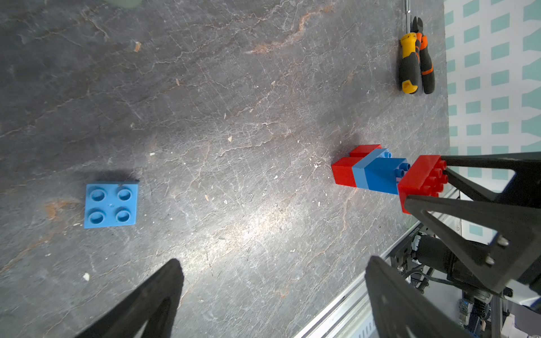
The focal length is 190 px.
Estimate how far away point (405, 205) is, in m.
0.186
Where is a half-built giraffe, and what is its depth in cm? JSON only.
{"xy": [378, 175], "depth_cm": 24.6}
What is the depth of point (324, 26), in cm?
28.5
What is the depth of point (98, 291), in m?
0.162
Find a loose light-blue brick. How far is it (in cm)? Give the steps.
Location: (111, 205)
Edges: (111, 183), (111, 226)
Apparent size = 226 − 183 = 43 px
Real size ≈ 3.2 cm
Depth = focal length × real size ÷ apparent size = 190 × 3.2 ÷ 43 = 14.1 cm
